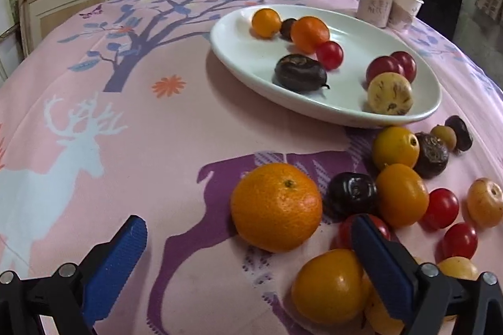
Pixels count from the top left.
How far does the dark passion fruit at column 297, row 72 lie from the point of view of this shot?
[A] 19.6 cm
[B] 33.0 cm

[A]

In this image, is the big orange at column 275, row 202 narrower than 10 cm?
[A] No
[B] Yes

[B]

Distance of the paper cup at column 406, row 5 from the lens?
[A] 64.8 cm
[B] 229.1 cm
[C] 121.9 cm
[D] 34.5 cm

[D]

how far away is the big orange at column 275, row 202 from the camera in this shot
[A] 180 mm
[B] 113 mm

[B]

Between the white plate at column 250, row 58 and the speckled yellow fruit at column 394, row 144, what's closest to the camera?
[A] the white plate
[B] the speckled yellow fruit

[B]

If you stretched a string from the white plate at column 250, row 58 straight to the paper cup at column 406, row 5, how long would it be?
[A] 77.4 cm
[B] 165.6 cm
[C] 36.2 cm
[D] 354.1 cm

[C]

